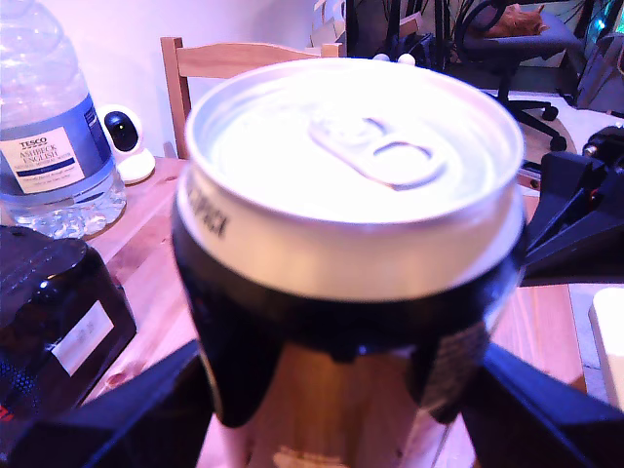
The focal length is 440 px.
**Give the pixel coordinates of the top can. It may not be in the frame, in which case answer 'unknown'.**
(351, 245)

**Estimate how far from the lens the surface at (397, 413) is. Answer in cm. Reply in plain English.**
Close to 7.5cm.

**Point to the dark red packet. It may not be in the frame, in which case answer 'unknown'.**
unknown

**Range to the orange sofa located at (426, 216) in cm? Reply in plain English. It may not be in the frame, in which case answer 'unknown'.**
unknown

